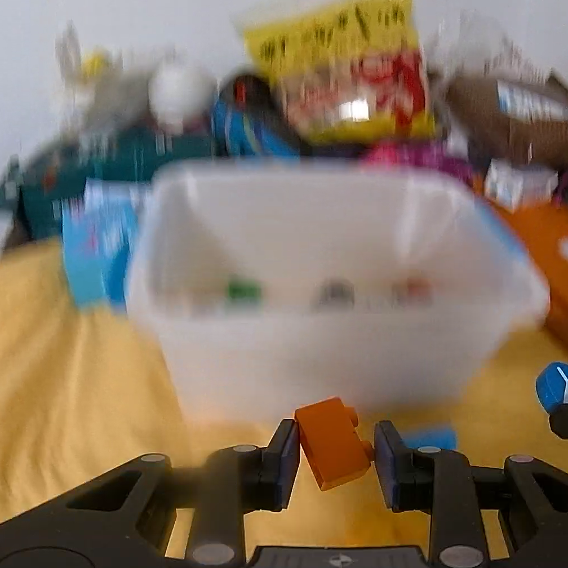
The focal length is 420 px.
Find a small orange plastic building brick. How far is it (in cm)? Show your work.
Position in the image: (335, 443)
Edges: (319, 402), (349, 481)
Apparent size = √((349 - 319)² + (481 - 402)²) = 85 px
Real size ≈ 3.2 cm
Depth = focal length · real size / apparent size = 420 · 3.2 / 85 = 15.8 cm
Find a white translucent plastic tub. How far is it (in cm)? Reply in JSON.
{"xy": [337, 330], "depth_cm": 24.4}
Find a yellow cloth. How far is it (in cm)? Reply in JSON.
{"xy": [55, 375], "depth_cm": 31.0}
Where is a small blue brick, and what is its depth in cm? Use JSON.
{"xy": [430, 435], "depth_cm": 31.4}
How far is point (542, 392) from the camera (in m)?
0.21
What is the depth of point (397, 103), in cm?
50.8
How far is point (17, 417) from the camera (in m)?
0.26
